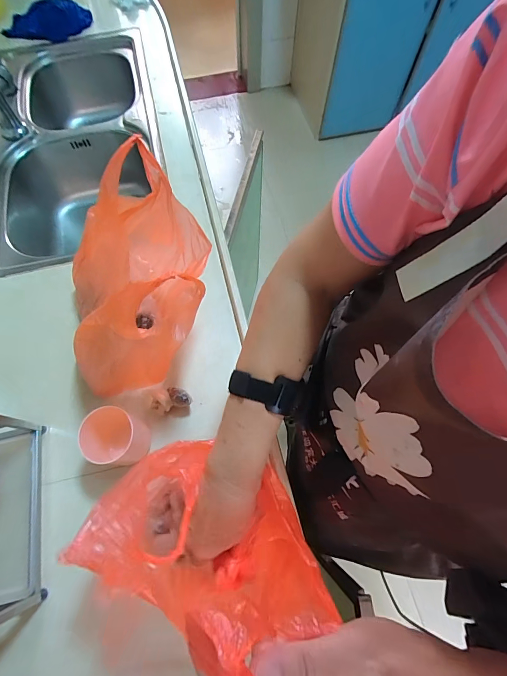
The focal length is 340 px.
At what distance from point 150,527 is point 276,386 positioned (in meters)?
0.248

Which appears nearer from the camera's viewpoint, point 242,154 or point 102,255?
point 102,255

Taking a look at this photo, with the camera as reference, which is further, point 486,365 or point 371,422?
point 371,422

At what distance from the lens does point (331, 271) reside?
299 mm

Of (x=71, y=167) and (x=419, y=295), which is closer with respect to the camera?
(x=419, y=295)

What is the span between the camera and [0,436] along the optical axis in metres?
0.464

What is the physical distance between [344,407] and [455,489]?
124mm

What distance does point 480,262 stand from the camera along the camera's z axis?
18.6 cm

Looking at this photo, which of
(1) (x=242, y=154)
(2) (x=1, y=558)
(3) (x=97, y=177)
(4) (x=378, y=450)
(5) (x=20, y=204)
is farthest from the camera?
(1) (x=242, y=154)

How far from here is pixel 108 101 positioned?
2.956 ft

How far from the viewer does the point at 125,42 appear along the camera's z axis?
0.804m

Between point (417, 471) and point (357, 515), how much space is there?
0.559 feet

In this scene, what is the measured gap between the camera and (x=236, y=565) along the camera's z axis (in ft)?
1.237

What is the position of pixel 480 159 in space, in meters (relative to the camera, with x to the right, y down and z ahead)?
(0.118, -0.093, 0.178)

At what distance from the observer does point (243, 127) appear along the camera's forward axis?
1785mm

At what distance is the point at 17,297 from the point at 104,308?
0.374m

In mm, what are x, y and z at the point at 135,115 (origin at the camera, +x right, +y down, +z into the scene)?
(-269, -505, 739)

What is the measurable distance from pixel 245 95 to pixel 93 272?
1.810m

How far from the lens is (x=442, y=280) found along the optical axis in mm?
204

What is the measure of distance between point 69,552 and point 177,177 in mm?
637

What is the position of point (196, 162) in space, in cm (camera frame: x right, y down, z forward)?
(-12.2, -37.2, 69.5)

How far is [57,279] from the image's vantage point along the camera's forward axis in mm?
599

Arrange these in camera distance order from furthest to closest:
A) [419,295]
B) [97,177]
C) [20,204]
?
1. [97,177]
2. [20,204]
3. [419,295]
